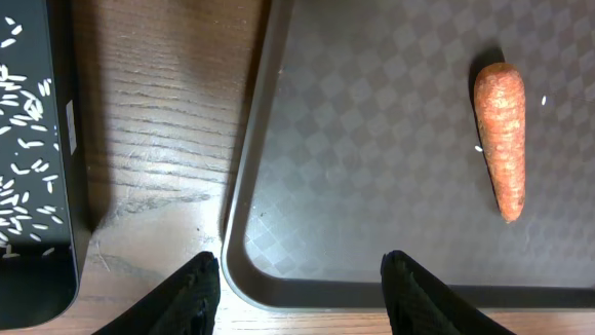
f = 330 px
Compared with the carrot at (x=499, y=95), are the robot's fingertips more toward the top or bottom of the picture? bottom
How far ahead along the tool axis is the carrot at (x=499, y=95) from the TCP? about 0.113 metres
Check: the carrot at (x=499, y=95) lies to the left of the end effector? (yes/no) no
